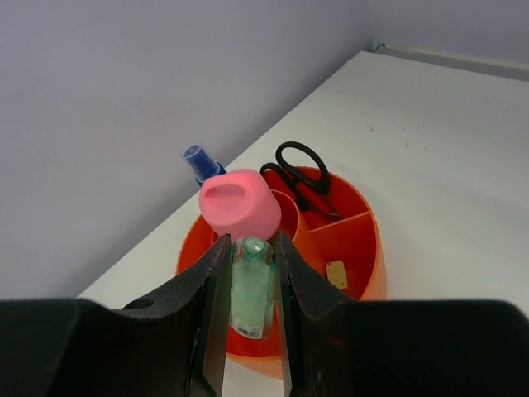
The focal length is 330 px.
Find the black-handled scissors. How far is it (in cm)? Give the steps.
Position in the image: (291, 175)
Endpoints: (276, 151), (333, 205)
Apparent size = √((333 - 276)² + (205 - 151)²) = 79 px
Physical size ≈ 6.0 cm
Depth = focal length · physical size / apparent size = 330 · 6.0 / 79 = 25.1 cm
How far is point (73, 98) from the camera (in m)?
0.331
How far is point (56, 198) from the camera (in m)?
0.365
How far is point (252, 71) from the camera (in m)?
0.436
